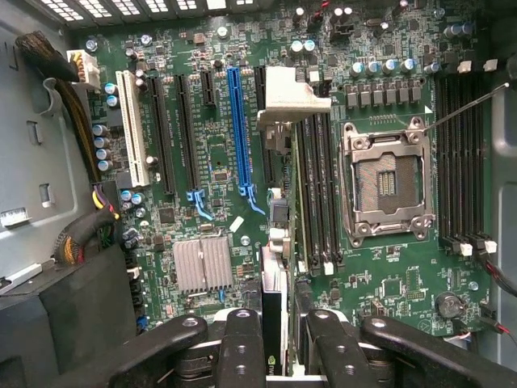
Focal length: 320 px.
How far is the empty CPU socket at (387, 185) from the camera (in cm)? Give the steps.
Real size ~ 8.3 cm
Edges: (383, 132), (391, 233)
Size in the image = sqrt((391 - 383)**2 + (233 - 132)**2) = 101 px
Depth = focal length * real size / size in the image = 320 * 8.3 / 101 = 26.3 cm
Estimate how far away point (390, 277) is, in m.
0.275
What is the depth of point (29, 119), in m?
0.189
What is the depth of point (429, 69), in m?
0.249
